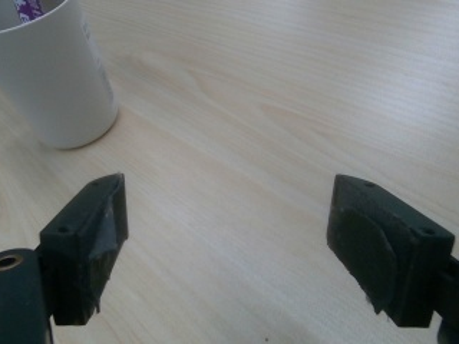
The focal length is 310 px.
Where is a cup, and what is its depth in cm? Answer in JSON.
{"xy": [38, 55], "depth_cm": 18.4}
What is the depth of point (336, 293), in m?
0.150
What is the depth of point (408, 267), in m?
0.067
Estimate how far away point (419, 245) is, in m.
0.065
